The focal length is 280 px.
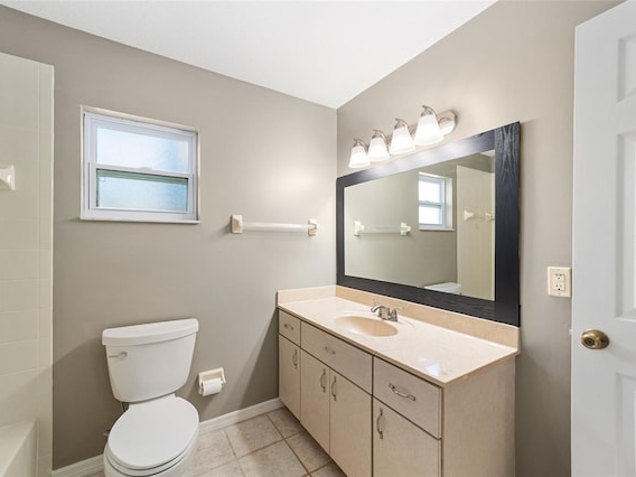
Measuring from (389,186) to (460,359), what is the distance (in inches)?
47.1

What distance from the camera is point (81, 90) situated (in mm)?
1529

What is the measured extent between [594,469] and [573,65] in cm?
150

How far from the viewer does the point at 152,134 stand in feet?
5.88

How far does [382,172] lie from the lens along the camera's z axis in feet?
6.51

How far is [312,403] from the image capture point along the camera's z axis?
1677 millimetres

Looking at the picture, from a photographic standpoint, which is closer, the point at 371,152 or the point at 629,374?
the point at 629,374

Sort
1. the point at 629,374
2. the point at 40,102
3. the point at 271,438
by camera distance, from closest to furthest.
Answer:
the point at 629,374, the point at 40,102, the point at 271,438

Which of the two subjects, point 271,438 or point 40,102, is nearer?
point 40,102

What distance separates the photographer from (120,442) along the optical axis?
1.20 metres

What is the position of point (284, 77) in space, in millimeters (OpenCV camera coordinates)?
(-235, -1141, 1972)

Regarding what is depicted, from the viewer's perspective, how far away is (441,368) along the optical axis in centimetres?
107

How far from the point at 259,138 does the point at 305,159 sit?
407 mm

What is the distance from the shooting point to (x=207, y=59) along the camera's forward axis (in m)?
1.78

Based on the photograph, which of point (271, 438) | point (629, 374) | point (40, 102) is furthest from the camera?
point (271, 438)

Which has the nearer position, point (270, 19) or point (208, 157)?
point (270, 19)

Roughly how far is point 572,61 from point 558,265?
32.2 inches

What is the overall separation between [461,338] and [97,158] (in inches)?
88.7

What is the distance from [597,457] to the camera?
97 cm

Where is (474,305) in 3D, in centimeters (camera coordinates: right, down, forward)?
(80, 34, 142)

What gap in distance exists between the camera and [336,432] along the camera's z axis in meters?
1.48

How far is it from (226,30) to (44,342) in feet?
6.28

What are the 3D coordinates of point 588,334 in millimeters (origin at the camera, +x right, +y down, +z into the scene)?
(954, 338, 980)
